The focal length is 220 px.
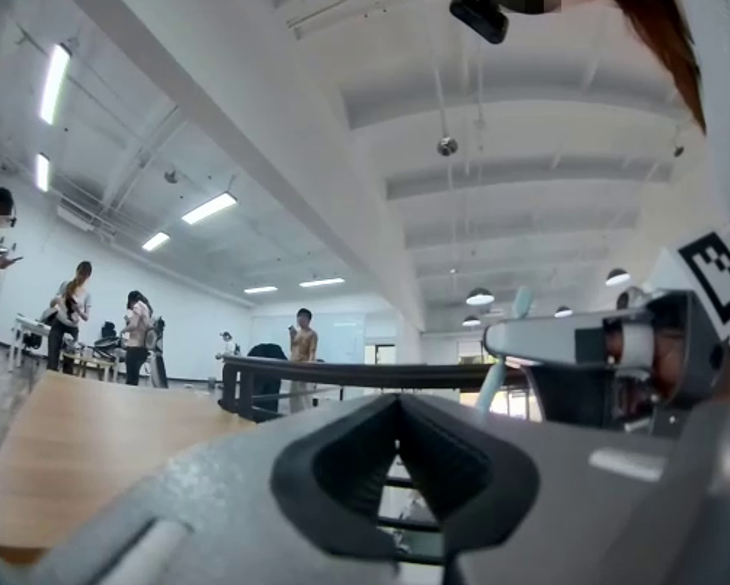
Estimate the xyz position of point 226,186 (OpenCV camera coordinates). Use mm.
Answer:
(-2227, -1653, 2995)

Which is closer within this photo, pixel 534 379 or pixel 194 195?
pixel 534 379

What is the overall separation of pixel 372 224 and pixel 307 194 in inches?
51.87

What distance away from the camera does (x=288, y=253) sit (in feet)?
16.375

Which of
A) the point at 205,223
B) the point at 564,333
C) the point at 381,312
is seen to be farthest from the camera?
the point at 381,312

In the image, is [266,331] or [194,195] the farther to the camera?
[266,331]

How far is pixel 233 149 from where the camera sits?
3.326ft

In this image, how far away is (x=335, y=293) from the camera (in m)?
5.579

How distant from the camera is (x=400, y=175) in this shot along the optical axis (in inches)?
114.06

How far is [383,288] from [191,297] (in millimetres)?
4479

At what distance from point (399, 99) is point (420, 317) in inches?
184.87

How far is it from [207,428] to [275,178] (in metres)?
1.351

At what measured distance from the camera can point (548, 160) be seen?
2.226 metres

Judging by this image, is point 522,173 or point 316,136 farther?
point 522,173

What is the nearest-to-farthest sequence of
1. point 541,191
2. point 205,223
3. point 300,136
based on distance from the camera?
point 300,136
point 541,191
point 205,223

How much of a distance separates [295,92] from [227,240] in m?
4.009

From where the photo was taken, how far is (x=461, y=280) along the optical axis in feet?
17.385

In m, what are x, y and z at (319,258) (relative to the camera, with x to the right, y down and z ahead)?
(-1.091, -0.810, 5.134)

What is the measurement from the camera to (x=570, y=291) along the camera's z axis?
484.9 centimetres

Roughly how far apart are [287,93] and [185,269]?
4777mm

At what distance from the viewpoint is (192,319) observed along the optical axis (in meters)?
4.391

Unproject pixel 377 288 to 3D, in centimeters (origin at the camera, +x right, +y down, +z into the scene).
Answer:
(17.4, -5.1, 308.7)

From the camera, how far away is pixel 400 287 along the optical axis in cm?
388.2
